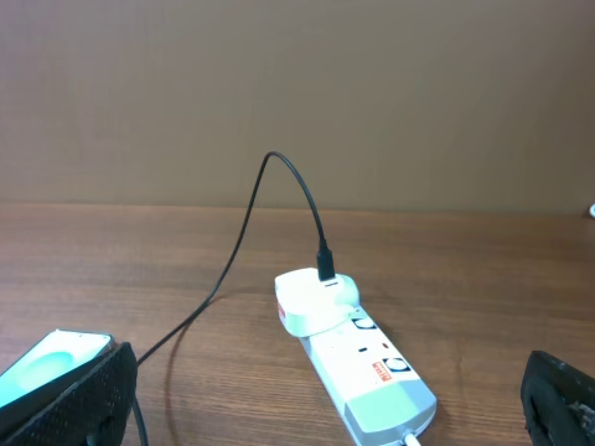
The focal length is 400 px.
**Question:** Report the depth value at the phone @ x=67, y=348.
**Answer:** about 358 mm

**Question:** lateral offset of the phone @ x=67, y=348 from the gripper fingers?
**Answer:** 237 mm to the left

